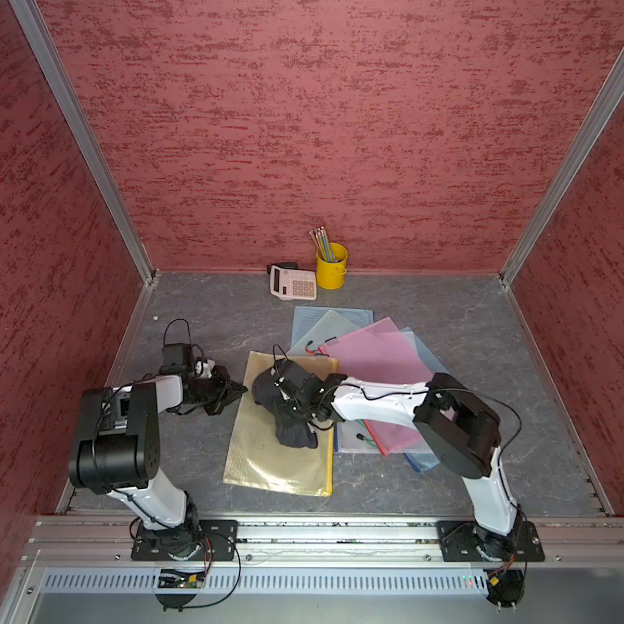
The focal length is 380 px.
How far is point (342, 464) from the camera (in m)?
0.857
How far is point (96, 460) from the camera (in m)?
0.463
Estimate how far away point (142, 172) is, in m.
0.988
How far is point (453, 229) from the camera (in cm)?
112.3
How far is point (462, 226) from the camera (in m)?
1.116
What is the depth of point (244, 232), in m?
1.135
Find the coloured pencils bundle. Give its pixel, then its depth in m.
(319, 234), 1.097 m
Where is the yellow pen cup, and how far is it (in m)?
(330, 276), 1.159 m
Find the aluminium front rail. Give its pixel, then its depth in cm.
(270, 543), 76.5 cm
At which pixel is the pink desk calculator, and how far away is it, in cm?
(289, 282), 117.7 cm
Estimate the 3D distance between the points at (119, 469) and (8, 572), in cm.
50.6
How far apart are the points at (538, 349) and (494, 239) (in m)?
0.353
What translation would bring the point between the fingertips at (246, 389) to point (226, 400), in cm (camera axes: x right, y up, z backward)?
-3.2, -0.9, 7.6
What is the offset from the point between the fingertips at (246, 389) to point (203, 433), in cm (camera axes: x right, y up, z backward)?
-9.3, -9.4, 4.7
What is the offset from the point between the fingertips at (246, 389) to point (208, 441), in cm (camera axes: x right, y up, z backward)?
-7.9, -10.9, 5.8
